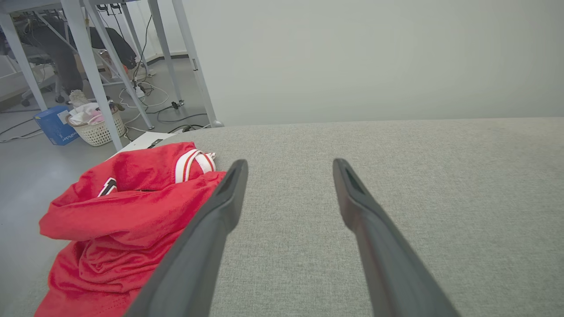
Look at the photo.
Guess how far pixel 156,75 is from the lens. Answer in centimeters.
224.3 centimetres
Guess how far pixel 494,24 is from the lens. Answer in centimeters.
47.8 centimetres
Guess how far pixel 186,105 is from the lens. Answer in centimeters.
157.3 centimetres
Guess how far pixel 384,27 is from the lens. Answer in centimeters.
51.7 centimetres
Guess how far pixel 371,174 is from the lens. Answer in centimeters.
30.4 centimetres
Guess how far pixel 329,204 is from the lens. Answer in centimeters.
27.0 centimetres
